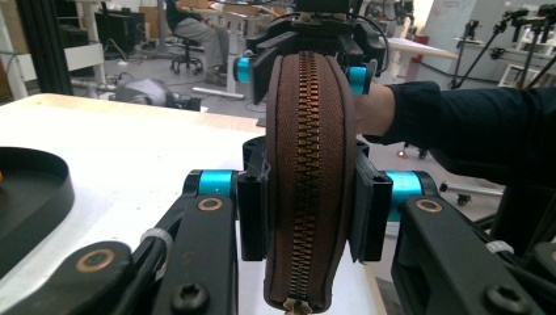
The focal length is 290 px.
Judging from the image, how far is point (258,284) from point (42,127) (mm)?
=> 399 mm.
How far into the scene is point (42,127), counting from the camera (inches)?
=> 16 in.
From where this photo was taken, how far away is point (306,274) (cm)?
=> 9 cm.
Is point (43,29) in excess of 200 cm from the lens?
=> No.
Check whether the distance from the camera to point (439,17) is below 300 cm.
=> No.
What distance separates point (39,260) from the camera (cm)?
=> 22 cm.
